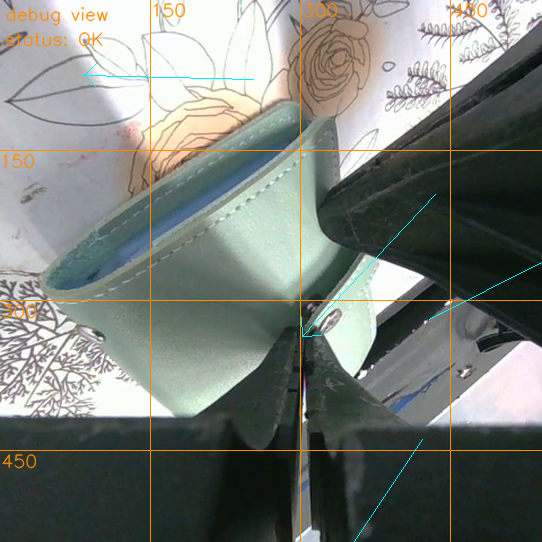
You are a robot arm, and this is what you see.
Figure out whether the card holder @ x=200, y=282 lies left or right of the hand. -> left
